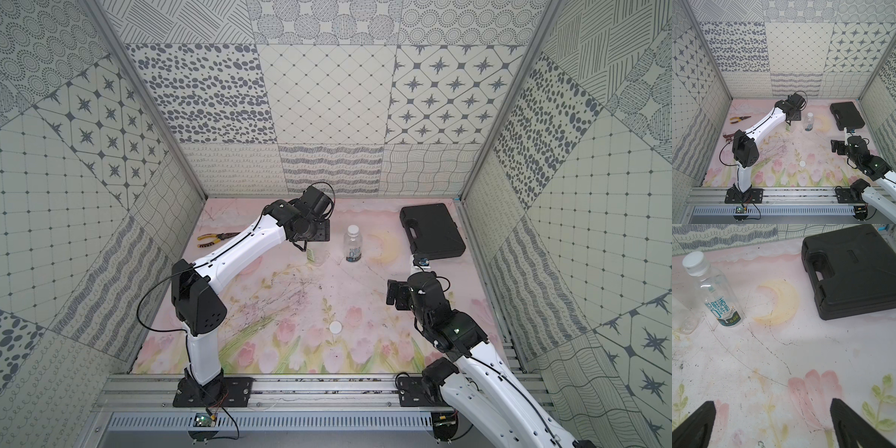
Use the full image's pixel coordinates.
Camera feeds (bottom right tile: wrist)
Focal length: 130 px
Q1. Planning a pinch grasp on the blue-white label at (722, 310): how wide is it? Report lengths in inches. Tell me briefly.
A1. I'd estimate 1.8 inches.

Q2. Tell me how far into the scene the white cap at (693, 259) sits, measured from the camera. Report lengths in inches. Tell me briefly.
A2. The camera is 8.4 inches from the white cap at (693, 259).

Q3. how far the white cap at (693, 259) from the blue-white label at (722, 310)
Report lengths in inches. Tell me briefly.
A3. Straight line: 3.8 inches.

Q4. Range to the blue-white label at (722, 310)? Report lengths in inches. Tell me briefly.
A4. The camera is 10.8 inches from the blue-white label at (722, 310).

